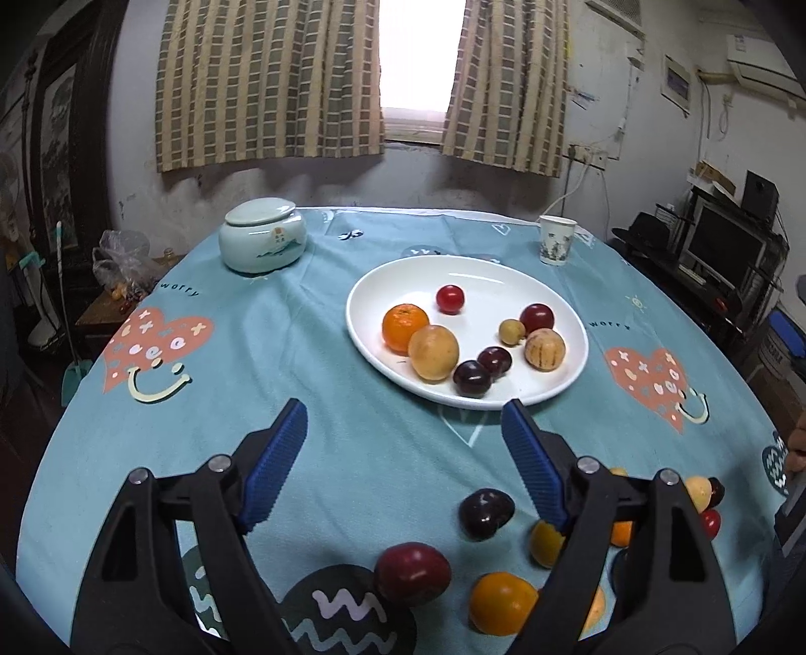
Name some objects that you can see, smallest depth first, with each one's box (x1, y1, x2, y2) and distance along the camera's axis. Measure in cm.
- dark cherry: [374, 542, 451, 607], 11.4 cm
- orange fruit: [529, 520, 565, 568], 13.0 cm
- orange fruit: [611, 521, 633, 548], 13.0 cm
- dark cherry: [458, 488, 515, 541], 15.4 cm
- dark cherry: [453, 360, 492, 397], 23.8 cm
- dark cherry: [477, 346, 512, 380], 25.7 cm
- orange fruit: [382, 303, 430, 355], 27.2 cm
- dark cherry: [519, 303, 555, 336], 30.4 cm
- red cherry tomato: [436, 285, 465, 314], 33.7 cm
- white plate: [346, 255, 589, 410], 38.6 cm
- paper cup: [540, 215, 577, 266], 47.9 cm

